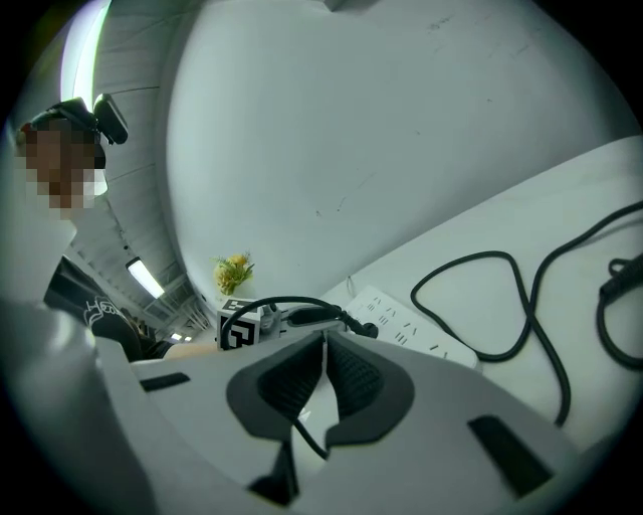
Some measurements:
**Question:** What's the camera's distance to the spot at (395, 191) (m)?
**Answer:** 0.324m.

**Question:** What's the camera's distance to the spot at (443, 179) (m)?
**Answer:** 0.259m.

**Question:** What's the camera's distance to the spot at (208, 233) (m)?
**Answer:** 0.903m.

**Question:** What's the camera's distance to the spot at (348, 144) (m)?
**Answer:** 0.311m.

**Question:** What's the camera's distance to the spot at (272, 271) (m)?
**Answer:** 0.740m.

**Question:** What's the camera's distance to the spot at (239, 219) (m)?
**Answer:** 0.651m.

